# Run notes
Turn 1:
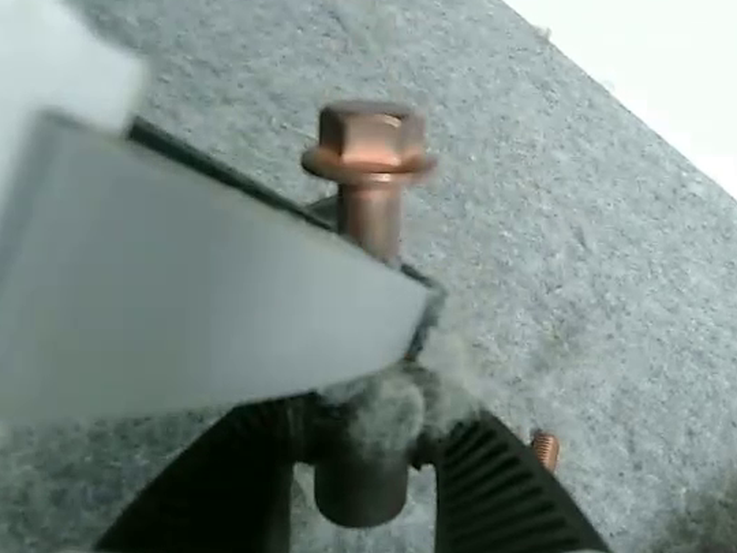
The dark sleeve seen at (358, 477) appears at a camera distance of 11.3 cm.
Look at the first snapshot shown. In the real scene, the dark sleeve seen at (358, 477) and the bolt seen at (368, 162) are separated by 5.8 cm, point to point.
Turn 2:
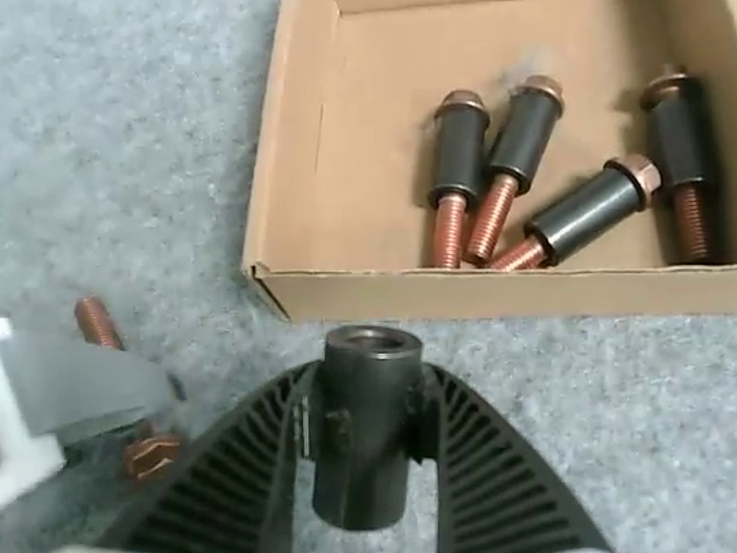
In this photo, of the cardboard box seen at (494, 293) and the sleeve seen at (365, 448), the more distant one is the cardboard box.
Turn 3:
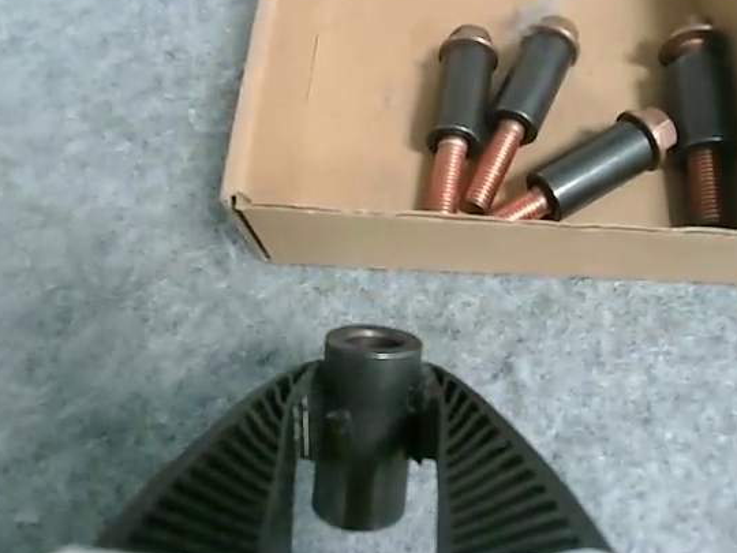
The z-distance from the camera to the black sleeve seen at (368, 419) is 11.5 cm.
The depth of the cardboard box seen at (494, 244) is 16.3 cm.
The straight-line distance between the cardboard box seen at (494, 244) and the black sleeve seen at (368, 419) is 6.9 cm.
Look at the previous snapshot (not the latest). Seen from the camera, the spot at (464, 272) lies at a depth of 16.3 cm.
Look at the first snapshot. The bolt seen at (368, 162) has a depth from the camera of 9.2 cm.
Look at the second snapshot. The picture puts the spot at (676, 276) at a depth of 15.9 cm.
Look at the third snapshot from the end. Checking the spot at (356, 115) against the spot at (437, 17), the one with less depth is the spot at (356, 115).
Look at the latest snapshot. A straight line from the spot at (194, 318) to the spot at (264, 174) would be 5.3 cm long.
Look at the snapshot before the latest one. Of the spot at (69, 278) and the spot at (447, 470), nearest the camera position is the spot at (447, 470).
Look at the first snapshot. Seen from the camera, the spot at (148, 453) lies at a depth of 17.9 cm.
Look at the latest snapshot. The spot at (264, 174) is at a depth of 17.0 cm.
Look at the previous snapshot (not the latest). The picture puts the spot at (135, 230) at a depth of 24.5 cm.
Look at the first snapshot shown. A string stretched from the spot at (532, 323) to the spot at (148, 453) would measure 16.4 cm.
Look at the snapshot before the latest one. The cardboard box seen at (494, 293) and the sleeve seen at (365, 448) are 7.7 cm apart.
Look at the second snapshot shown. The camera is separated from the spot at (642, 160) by 19.3 cm.
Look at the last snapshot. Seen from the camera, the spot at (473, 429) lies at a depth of 10.6 cm.
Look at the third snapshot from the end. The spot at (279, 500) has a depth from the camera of 9.2 cm.
